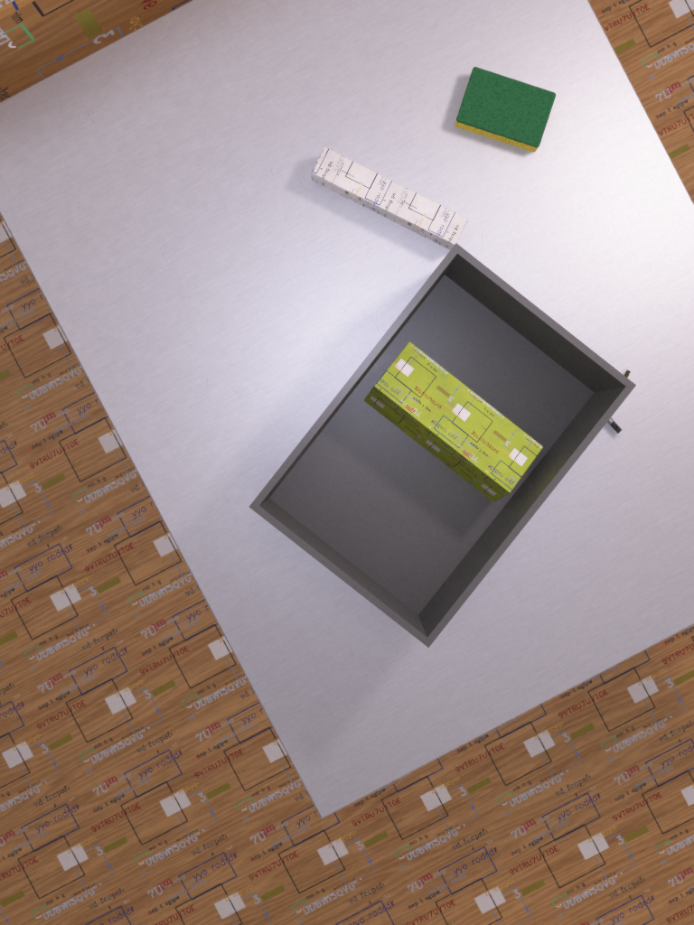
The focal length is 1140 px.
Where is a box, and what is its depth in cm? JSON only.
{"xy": [388, 198], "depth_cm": 141.3}
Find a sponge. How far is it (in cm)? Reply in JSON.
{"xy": [505, 109], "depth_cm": 142.5}
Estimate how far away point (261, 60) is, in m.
1.453
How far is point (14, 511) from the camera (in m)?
2.140
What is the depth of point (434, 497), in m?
1.461
